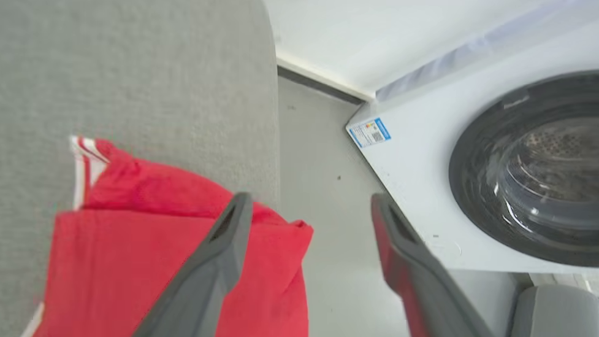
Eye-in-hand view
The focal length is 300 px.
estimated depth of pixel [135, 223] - 0.17 m
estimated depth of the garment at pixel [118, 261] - 0.16 m
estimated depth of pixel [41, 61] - 0.19 m
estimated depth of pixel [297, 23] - 0.61 m
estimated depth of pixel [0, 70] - 0.18 m
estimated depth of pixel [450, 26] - 0.61 m
